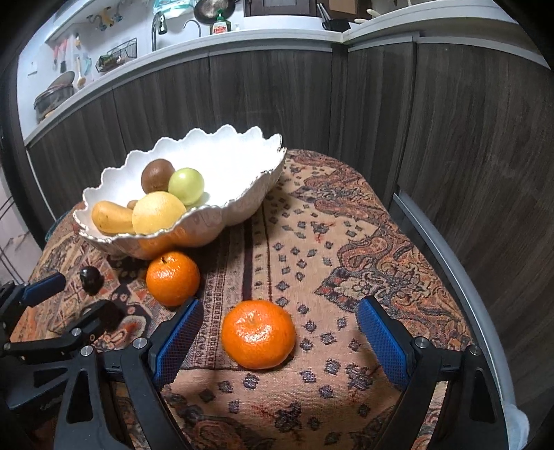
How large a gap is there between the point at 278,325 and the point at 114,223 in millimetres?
206

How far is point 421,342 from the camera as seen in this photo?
0.064 meters

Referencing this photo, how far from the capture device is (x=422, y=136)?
280 millimetres

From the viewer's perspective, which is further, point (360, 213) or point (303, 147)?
point (303, 147)

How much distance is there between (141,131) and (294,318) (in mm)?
834

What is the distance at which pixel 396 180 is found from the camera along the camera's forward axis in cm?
39.3

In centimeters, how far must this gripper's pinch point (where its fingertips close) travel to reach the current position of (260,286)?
4.5

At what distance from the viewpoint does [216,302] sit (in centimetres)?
16.2

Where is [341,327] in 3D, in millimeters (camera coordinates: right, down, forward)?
(44, 64, 139)

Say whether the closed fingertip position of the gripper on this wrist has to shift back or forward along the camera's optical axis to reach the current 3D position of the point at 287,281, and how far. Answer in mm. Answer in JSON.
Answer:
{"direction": "forward", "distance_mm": 44}

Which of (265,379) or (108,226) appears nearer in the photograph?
(265,379)

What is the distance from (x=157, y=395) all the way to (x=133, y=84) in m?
0.873

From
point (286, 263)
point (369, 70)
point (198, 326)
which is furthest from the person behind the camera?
point (369, 70)

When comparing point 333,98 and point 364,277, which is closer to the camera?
point 364,277

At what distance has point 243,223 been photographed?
0.236m

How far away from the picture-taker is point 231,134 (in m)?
0.319

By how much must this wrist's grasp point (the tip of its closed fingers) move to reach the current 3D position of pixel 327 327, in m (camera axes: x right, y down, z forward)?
(0.033, 0.027, 0.011)

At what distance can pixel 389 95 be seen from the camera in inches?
13.13

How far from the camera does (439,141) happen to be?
240 millimetres

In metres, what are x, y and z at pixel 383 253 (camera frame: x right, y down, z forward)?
(0.100, 0.015, 0.190)

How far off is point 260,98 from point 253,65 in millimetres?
122

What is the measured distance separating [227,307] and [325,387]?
0.095m

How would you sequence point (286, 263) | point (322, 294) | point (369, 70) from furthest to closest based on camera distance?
point (369, 70) → point (286, 263) → point (322, 294)

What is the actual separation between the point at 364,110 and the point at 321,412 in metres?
0.614

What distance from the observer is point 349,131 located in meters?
0.596

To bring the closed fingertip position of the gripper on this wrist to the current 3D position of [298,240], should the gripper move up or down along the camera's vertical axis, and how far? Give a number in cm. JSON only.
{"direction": "up", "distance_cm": 3.5}

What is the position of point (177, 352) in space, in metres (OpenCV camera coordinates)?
(-0.044, 0.049, 0.075)
